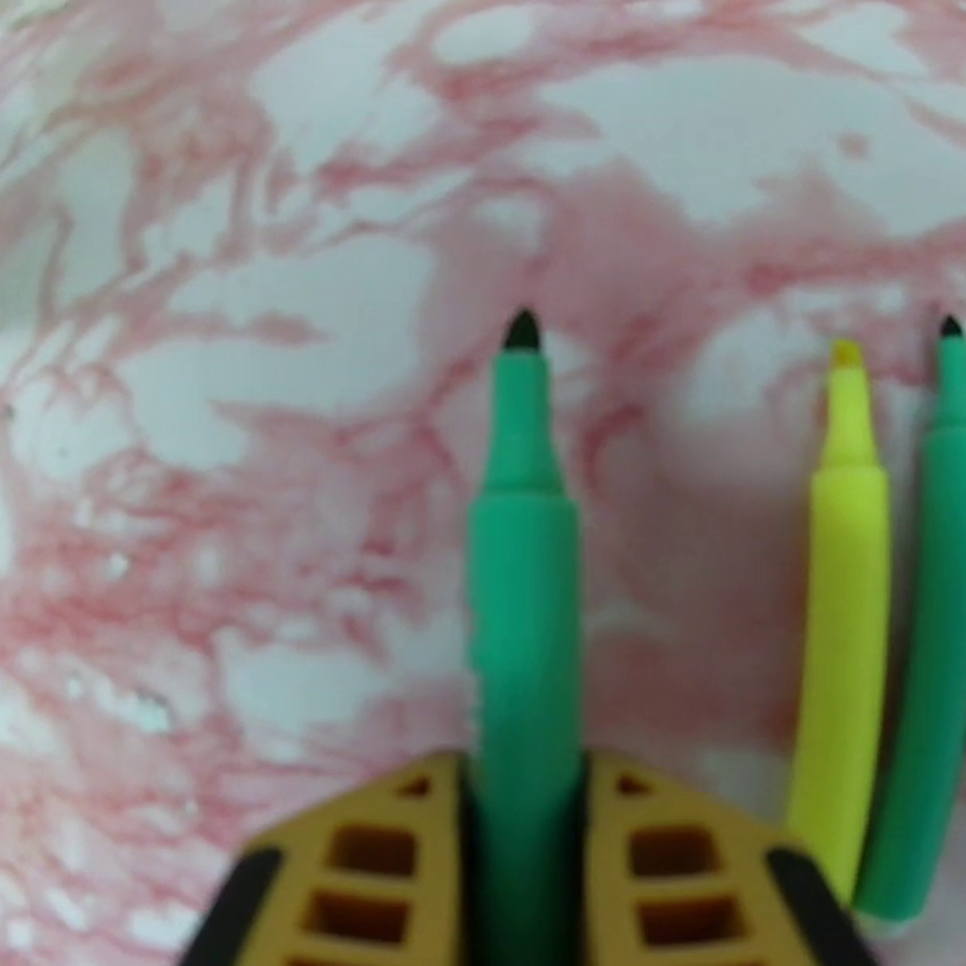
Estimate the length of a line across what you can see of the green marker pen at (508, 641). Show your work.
Real size ≈ 1.4 cm
Edges: (469, 642), (581, 640)
Size in the image = √((581 − 469)² + (642 − 640)²) = 112 px
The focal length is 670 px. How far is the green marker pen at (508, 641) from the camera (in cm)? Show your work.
Depth = focal length × real size / size in the image = 670 × 1.4 / 112 = 8.4 cm
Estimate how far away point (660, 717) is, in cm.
11.3
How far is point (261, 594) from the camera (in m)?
0.129
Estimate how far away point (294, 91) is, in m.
0.163
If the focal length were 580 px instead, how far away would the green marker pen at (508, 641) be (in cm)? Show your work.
Depth = focal length × real size / size in the image = 580 × 1.4 / 112 = 7.2 cm
